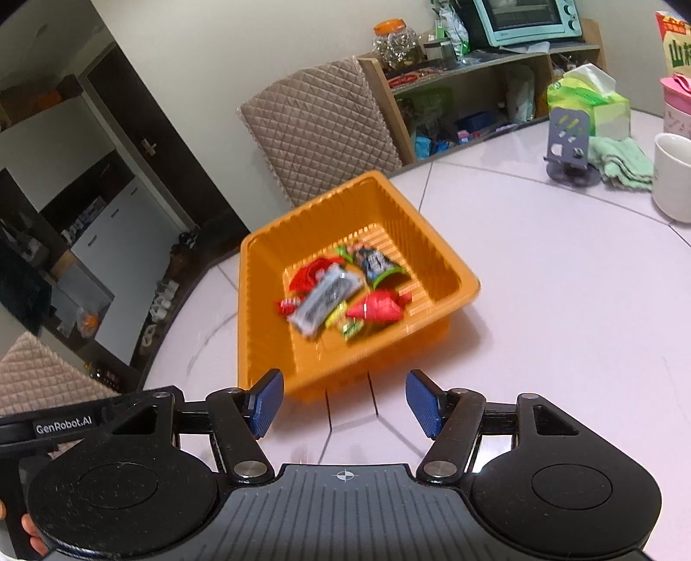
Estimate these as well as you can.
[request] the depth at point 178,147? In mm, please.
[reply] Point 178,147 has a depth from the camera of 2454 millimeters.
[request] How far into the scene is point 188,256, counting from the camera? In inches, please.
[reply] The camera sees point 188,256 at a depth of 102.0 inches.
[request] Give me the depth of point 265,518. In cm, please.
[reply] The z-distance from the camera to point 265,518 is 4.4 centimeters.
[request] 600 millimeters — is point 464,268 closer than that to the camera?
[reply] yes
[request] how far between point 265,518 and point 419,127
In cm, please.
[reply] Taking depth into account, point 265,518 and point 419,127 are 131.4 centimeters apart.
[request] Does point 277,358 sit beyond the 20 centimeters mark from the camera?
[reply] yes
